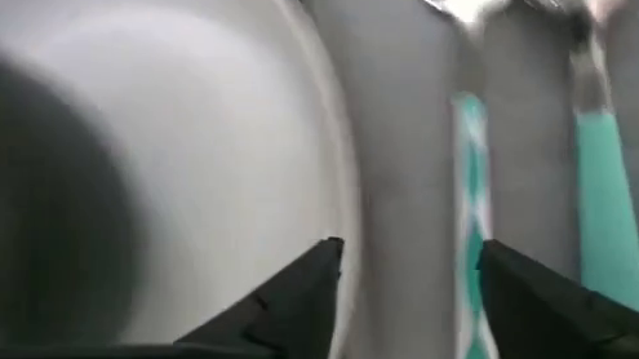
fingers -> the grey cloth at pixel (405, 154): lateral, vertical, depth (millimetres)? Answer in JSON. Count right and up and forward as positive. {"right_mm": -1, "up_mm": 16, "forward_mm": 44}
